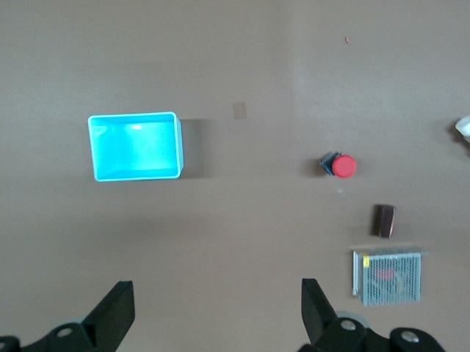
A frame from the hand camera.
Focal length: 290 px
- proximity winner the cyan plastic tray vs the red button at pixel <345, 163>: the red button
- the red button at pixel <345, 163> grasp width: 3.8 cm
